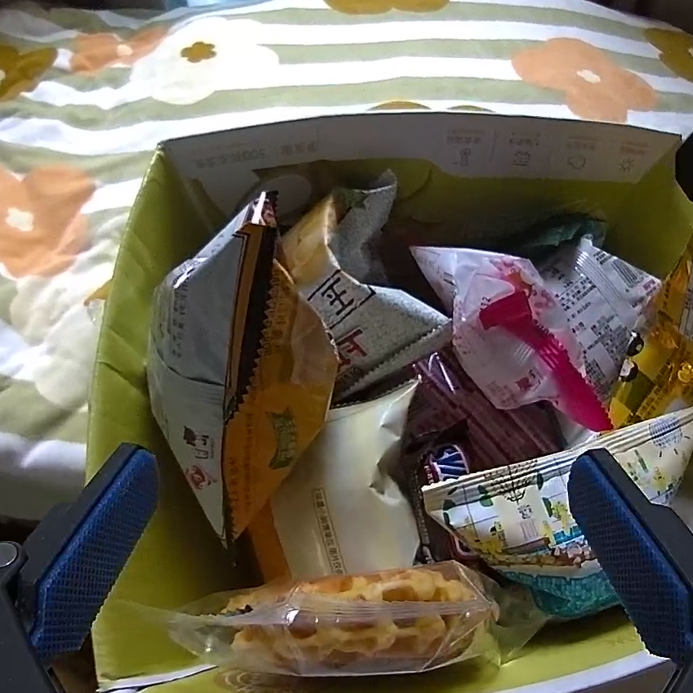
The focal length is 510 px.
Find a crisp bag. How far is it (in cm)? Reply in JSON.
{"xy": [240, 352], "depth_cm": 14.3}
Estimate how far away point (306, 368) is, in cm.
16.7
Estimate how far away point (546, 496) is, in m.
0.161
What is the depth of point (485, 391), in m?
0.201
